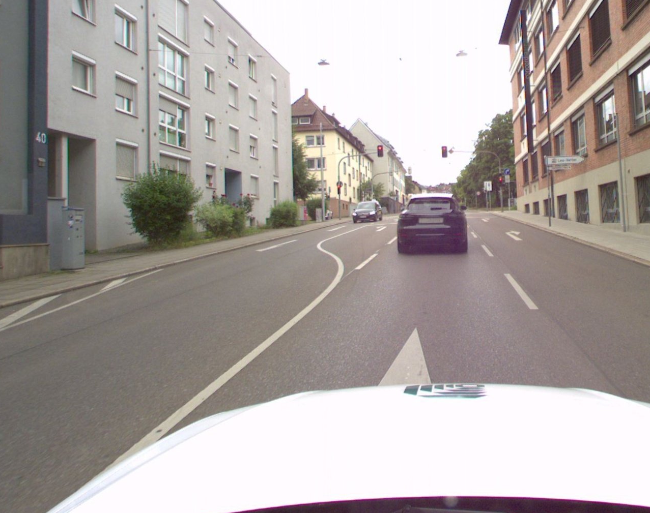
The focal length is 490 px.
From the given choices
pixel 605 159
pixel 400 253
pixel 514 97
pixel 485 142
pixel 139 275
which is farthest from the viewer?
pixel 485 142

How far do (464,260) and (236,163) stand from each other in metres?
23.4

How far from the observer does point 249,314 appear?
24.1ft

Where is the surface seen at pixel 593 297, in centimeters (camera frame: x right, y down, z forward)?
(393, 64, 670)

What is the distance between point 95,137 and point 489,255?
51.8 ft

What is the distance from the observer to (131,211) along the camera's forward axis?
67.8 feet

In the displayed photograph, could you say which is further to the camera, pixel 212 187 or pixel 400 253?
pixel 212 187

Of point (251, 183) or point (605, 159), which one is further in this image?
point (251, 183)

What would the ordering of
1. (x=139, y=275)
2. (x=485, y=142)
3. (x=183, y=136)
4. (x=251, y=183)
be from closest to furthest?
(x=139, y=275), (x=183, y=136), (x=251, y=183), (x=485, y=142)

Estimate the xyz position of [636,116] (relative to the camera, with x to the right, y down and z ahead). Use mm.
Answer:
(10505, -4615, 14496)

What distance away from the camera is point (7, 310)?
10.6m

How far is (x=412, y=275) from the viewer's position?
9792mm

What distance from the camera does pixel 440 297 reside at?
7.43 metres

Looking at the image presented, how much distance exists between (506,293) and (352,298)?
94.5 inches

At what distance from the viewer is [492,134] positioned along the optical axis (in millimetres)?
61444

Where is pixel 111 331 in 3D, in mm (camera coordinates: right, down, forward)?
(-2660, 912, 7465)

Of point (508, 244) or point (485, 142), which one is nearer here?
point (508, 244)

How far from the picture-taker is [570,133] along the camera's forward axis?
22314 mm

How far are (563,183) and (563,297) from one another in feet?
66.5

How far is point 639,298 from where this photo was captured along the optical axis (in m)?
6.48

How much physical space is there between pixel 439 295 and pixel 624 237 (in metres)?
9.74

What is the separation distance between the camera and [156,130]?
79.8 feet

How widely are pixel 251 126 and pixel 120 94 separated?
527 inches
